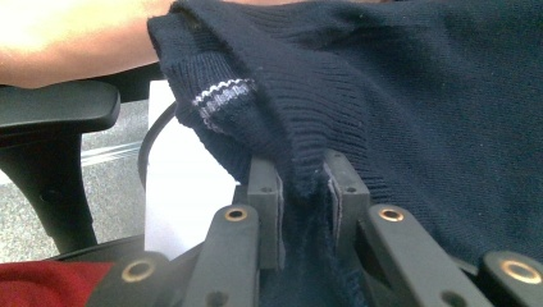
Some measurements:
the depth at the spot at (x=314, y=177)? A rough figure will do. 9 cm
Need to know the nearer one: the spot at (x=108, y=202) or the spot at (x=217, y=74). The spot at (x=217, y=74)
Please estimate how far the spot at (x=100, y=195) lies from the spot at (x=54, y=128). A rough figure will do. 97 cm
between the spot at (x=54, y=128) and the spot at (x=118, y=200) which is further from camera The spot at (x=118, y=200)
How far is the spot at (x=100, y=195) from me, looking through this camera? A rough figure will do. 113 cm
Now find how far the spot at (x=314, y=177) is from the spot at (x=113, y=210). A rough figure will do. 119 cm
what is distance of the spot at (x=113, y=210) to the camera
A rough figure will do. 108 cm
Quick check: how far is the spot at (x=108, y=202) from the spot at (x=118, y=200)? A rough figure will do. 4 cm
